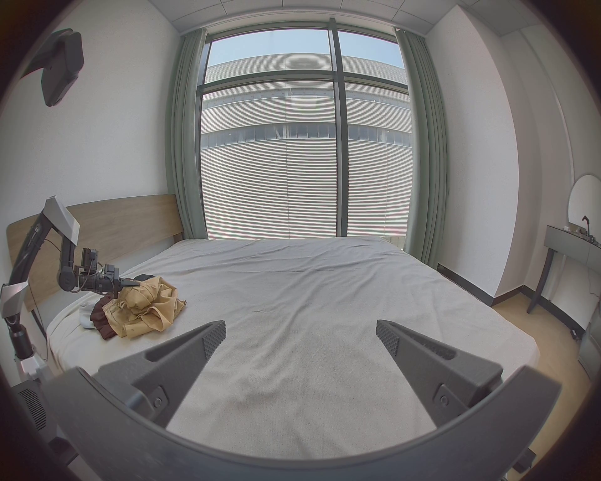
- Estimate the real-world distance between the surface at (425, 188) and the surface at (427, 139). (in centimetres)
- About 48.6cm
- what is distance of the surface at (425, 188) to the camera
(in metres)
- About 1.252m
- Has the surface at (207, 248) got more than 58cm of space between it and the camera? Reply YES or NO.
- YES
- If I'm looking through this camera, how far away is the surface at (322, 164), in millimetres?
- About 1461mm
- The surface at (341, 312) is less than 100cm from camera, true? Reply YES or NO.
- YES
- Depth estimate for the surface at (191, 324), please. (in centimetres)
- About 44.5cm
